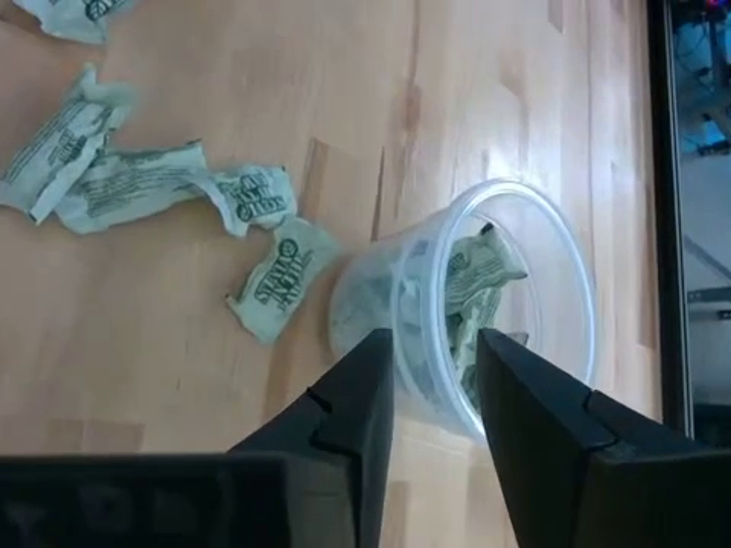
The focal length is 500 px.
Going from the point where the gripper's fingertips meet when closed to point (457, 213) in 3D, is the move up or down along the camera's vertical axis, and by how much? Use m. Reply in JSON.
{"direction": "up", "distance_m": 0.039}

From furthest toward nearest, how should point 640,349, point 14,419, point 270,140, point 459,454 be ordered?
point 640,349, point 459,454, point 270,140, point 14,419

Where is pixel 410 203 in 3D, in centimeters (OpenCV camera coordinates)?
(2.5, -3.9, 27.4)

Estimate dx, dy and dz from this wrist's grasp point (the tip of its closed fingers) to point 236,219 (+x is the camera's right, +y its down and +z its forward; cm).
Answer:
(-6.6, -3.8, 8.1)

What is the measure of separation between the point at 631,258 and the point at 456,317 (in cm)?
32.0

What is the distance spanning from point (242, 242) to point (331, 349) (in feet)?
0.203

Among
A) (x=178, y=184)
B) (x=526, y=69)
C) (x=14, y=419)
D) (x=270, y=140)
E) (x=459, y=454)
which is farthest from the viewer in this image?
(x=526, y=69)

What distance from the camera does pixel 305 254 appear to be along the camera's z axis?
8.60 inches

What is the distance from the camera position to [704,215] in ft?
9.772

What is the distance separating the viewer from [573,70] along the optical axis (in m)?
0.420

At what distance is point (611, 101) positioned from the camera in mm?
461

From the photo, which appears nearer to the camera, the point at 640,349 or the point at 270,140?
the point at 270,140

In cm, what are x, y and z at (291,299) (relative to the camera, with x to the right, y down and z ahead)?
(-3.1, 1.1, 21.2)

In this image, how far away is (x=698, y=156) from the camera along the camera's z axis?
3.051m

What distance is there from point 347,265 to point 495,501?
0.558 ft

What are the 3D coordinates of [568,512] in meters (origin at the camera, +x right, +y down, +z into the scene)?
(0.027, 0.031, 0.063)

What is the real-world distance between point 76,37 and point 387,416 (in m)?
0.174

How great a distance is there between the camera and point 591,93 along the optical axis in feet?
1.431

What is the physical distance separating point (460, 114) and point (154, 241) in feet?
0.673

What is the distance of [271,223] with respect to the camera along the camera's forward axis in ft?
0.679

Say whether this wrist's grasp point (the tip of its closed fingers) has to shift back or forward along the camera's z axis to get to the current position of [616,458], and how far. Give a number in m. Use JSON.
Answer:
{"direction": "back", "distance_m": 0.055}

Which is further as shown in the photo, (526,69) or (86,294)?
(526,69)

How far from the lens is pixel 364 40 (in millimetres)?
268

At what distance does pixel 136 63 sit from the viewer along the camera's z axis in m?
0.193

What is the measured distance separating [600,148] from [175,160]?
1.246ft

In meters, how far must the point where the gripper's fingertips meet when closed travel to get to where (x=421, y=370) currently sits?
0.064
